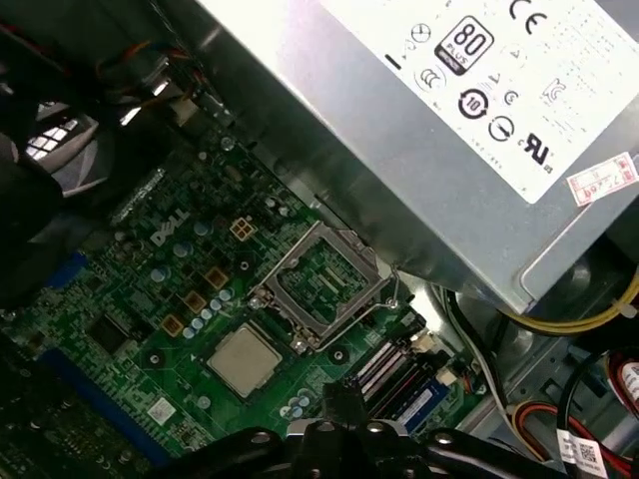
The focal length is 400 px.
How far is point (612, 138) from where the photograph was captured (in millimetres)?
87

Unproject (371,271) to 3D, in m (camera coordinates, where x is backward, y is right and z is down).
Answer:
(-0.222, 0.029, 0.015)

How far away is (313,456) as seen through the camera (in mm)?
91

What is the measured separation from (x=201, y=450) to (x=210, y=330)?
0.446 feet

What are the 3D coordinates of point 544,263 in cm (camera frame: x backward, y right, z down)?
(-8.8, 5.0, 0.4)

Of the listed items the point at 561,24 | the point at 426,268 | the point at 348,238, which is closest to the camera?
the point at 561,24

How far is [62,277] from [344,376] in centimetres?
17.1

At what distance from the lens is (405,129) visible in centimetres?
8.7

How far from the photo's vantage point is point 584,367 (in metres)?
0.174

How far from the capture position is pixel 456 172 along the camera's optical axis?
3.42 inches

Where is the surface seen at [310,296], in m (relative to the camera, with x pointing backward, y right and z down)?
(-0.228, -0.006, 0.030)

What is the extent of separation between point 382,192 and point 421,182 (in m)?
0.010

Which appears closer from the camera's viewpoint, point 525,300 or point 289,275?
point 525,300

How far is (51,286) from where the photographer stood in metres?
0.223

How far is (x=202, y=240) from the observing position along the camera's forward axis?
0.226 m

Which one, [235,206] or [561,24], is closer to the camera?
[561,24]

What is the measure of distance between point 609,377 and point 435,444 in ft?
0.439

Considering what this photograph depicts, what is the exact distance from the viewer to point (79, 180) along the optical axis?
6.33 inches

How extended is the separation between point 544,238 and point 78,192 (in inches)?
6.61

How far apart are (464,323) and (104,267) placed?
21.1cm

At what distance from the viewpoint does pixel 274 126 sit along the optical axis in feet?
0.473

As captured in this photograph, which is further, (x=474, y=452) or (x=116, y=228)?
(x=116, y=228)

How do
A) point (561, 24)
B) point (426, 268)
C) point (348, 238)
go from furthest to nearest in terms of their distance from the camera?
point (348, 238) > point (426, 268) > point (561, 24)
